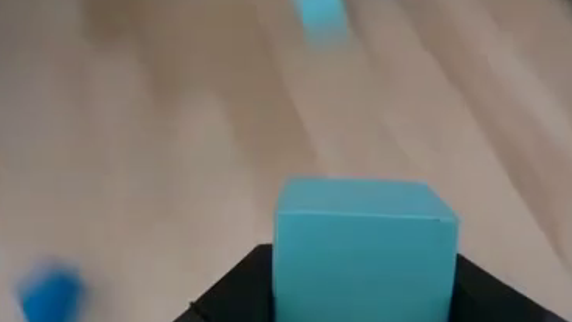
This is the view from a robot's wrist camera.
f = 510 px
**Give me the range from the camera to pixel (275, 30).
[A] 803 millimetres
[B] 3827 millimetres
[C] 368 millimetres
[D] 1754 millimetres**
C

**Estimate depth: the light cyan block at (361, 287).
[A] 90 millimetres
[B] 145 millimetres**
A

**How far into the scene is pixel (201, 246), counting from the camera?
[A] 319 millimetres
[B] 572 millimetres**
A

